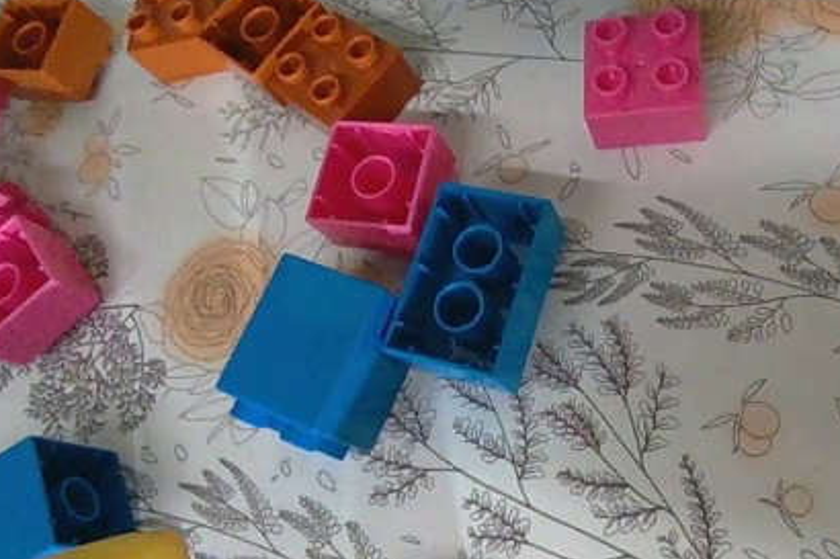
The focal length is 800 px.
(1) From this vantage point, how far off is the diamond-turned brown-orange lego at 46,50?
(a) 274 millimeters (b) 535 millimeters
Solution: a
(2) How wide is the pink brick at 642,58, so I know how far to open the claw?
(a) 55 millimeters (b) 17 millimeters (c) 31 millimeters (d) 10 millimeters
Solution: c
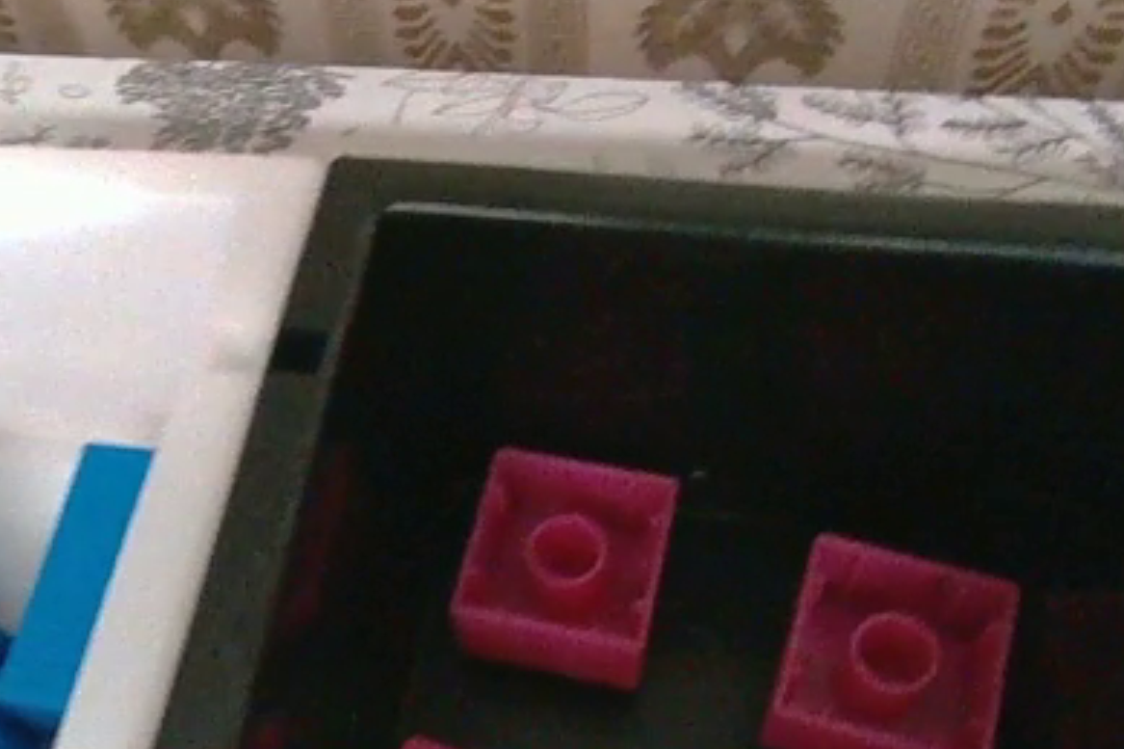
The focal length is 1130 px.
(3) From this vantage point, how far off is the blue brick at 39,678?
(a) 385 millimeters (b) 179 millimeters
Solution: b
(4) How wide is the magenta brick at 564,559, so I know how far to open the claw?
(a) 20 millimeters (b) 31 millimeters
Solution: b
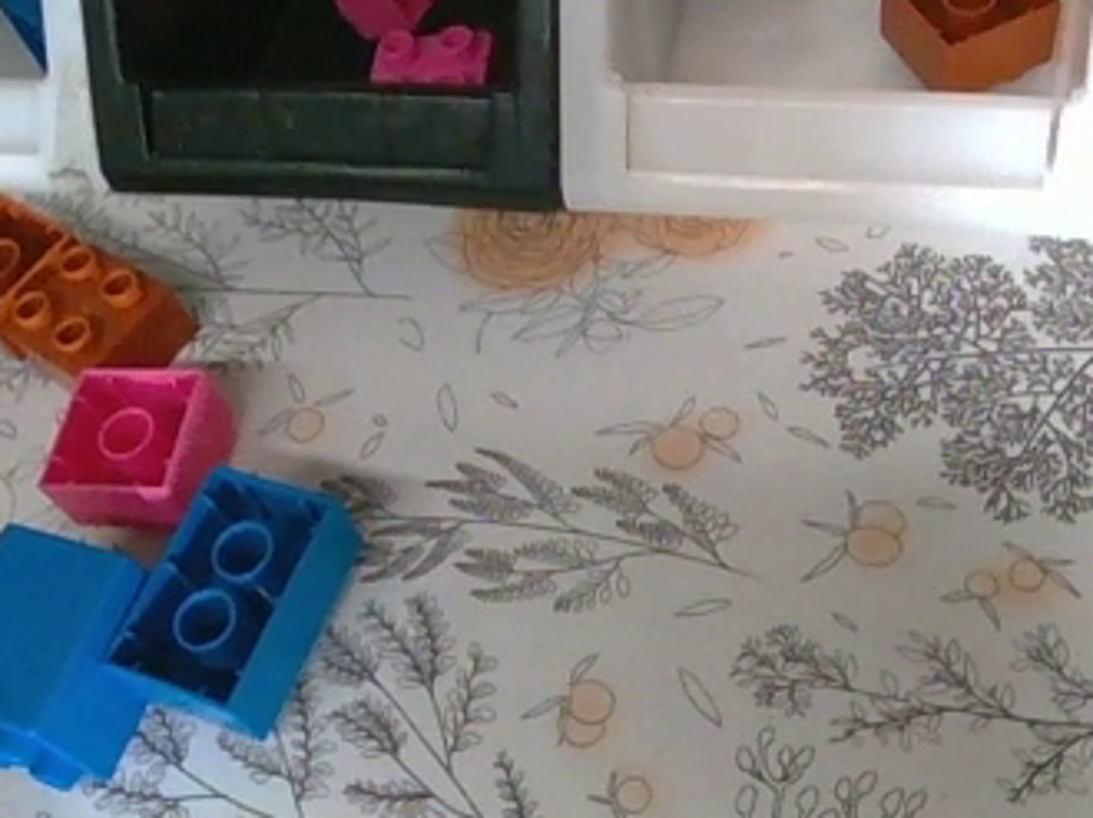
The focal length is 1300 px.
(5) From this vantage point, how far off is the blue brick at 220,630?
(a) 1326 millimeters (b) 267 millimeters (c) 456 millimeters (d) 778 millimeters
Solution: b
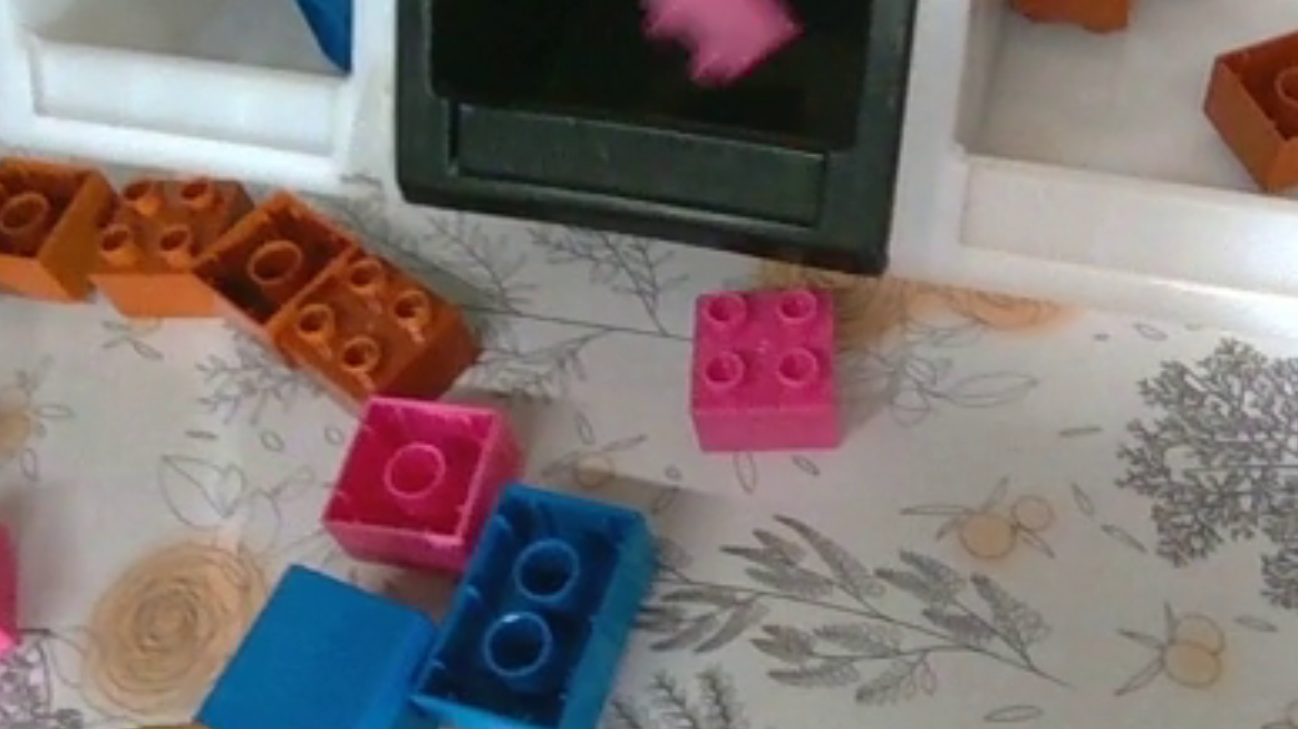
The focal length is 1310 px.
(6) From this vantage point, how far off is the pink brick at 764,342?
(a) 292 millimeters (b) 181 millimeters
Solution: a
